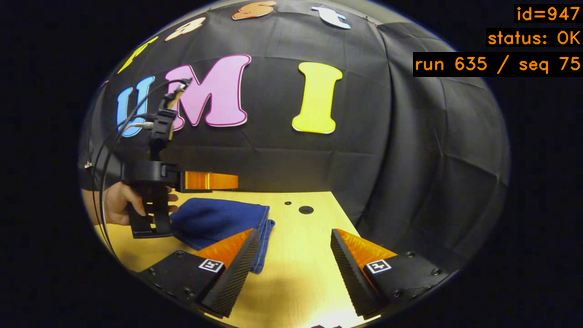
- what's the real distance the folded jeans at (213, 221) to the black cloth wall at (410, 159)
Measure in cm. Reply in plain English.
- From the folded jeans at (213, 221) to the black cloth wall at (410, 159) it is 76.9 cm.
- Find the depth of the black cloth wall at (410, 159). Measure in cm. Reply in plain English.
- In this image, the depth of the black cloth wall at (410, 159) is roughly 46.5 cm.
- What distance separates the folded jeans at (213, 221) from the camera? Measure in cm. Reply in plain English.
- The range from the camera to the folded jeans at (213, 221) is 36.7 cm.
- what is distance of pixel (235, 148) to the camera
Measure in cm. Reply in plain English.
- Seen from the camera, pixel (235, 148) lies at a depth of 49.8 cm.
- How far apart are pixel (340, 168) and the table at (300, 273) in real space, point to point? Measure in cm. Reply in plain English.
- Pixel (340, 168) and the table at (300, 273) are 47.0 cm apart.
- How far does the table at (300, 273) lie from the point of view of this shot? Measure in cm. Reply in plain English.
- The depth of the table at (300, 273) is 24.6 cm.
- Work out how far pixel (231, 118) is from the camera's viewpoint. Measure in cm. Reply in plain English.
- From the viewpoint of this photo, pixel (231, 118) is 43.7 cm away.
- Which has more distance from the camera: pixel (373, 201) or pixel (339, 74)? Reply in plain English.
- In terms of distance to the camera, between pixel (339, 74) and pixel (373, 201) the larger belongs to pixel (373, 201).
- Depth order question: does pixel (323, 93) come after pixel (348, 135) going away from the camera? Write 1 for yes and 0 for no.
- 0
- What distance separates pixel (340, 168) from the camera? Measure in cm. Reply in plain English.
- Looking through the camera, pixel (340, 168) is about 58.8 cm away.
